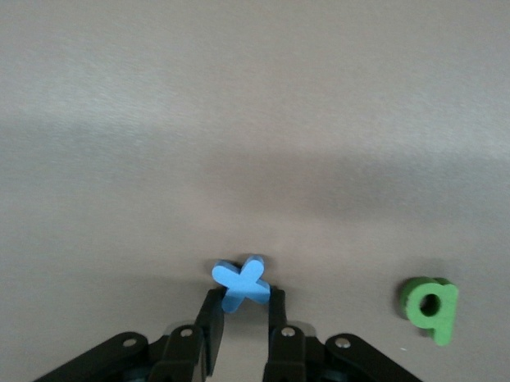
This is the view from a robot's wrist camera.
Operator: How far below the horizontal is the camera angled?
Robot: 82 degrees.
